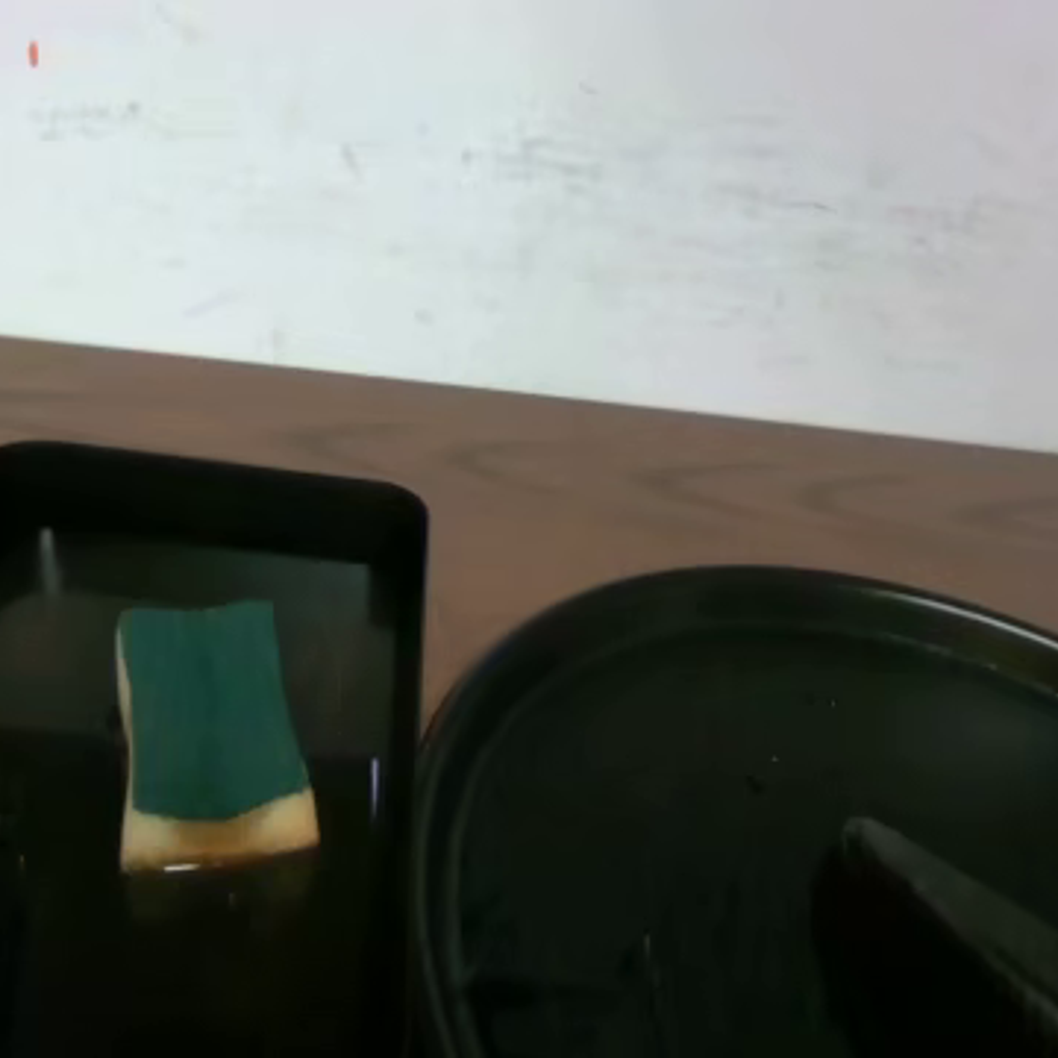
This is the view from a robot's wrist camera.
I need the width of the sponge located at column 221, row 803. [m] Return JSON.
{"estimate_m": 0.050}
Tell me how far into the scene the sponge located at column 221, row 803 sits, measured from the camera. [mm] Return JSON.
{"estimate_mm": 270}
